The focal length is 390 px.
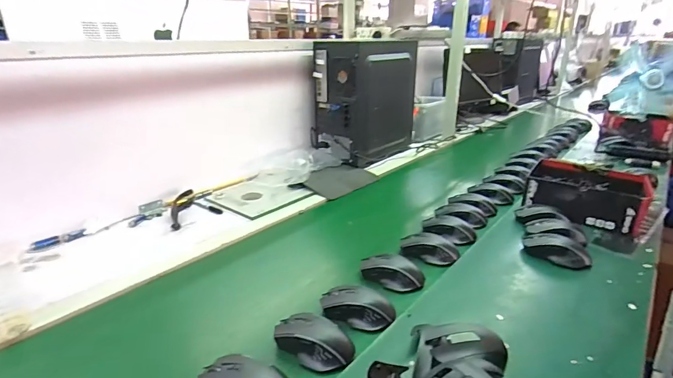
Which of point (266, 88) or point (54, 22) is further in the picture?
point (266, 88)

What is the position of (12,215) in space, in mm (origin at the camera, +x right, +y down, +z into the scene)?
(-664, 55, 797)

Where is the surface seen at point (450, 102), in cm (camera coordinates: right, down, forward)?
(45.6, -35.0, 156.2)

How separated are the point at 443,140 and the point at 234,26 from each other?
0.886 m

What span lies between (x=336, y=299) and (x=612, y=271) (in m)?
0.523

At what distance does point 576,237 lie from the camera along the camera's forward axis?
2.657 ft

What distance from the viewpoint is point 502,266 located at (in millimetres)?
742

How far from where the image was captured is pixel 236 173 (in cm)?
117.0

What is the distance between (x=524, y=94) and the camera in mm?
2588

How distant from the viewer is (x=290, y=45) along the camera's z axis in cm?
121.1

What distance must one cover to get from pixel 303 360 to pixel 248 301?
0.867ft

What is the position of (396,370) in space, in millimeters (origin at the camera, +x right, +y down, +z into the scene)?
(75, 225, 483)

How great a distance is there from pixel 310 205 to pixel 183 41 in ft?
1.843

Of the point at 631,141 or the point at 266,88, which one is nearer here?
the point at 266,88

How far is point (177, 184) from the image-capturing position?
3.406 ft

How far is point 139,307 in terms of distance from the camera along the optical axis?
65.7cm

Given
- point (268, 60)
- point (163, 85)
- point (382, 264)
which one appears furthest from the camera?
point (268, 60)

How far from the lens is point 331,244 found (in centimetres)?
82.9

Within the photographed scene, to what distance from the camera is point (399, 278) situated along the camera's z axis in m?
0.674

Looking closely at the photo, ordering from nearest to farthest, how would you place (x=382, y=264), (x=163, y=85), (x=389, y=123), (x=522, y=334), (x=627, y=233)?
1. (x=522, y=334)
2. (x=382, y=264)
3. (x=627, y=233)
4. (x=163, y=85)
5. (x=389, y=123)

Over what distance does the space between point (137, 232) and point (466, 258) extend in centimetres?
71.4

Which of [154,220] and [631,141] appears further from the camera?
[631,141]

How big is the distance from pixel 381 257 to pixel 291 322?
231mm
